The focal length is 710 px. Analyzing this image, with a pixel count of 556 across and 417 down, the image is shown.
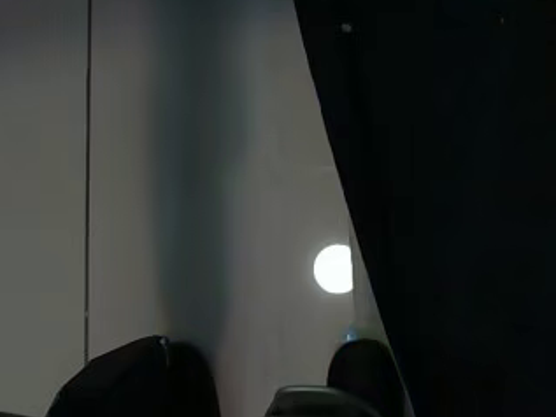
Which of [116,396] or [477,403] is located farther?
[477,403]

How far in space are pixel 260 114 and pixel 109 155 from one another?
0.521 ft

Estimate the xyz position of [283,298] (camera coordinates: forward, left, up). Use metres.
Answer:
(0.649, -0.005, -0.084)

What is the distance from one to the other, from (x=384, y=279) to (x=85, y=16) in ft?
1.35

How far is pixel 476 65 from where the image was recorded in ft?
2.09

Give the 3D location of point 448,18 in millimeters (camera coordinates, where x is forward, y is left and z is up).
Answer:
(649, -156, 173)

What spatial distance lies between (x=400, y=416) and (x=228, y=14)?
0.41 meters

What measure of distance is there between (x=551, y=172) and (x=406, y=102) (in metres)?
0.14

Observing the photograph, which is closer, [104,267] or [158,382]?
[158,382]

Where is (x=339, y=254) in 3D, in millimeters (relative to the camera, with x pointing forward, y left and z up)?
(644, -56, -43)

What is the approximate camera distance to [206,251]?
67.6 cm

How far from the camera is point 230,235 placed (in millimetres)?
671

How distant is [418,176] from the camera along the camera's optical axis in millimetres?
635

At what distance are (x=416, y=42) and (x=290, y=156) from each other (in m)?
0.16

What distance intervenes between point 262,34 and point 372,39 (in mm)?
107

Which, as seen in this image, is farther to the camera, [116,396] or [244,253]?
[244,253]

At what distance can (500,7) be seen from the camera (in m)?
0.64

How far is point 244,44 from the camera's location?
694 mm

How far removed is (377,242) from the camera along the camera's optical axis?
0.63m

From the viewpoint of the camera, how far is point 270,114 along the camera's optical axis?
676 mm

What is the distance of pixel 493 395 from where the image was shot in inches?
23.10
